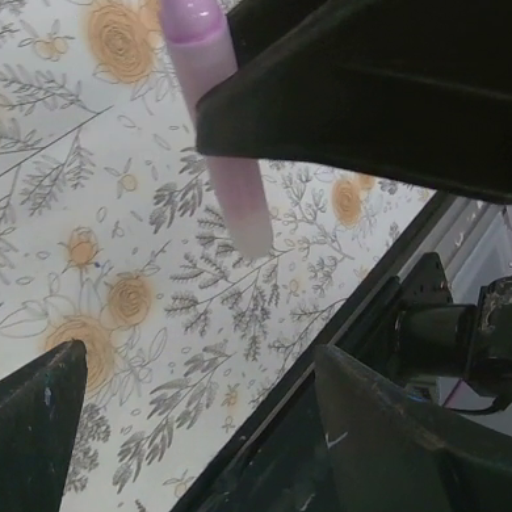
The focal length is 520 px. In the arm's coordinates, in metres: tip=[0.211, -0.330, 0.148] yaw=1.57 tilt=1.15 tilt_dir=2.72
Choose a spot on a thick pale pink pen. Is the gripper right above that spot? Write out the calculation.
Thick pale pink pen: at (194, 26)
Spot straight below the gripper: (21, 352)
Error right in the image ≈ -0.035 m (measured parallel to the ground, though from here the point appears right of the landing spot)
Error up in the image ≈ 0.068 m
Image right, in the arm's axes = (cos(yaw), sin(yaw)) = (cos(1.57), sin(1.57)) = (0.001, 1.000)
Image up, in the arm's axes = (-sin(yaw), cos(yaw)) = (-1.000, 0.001)
Move = error right * image right + error up * image up = -0.035 * (0.001, 1.000) + 0.068 * (-1.000, 0.001) = (-0.068, -0.035) m
Target = tip + move = (0.211, -0.330) + (-0.068, -0.035) = (0.143, -0.365) m
Distance to move = sqrt((-0.068)^2 + (-0.035)^2) = 0.076 m
Lined up (within 0.02 m)? 0.076 >= 0.02, so no
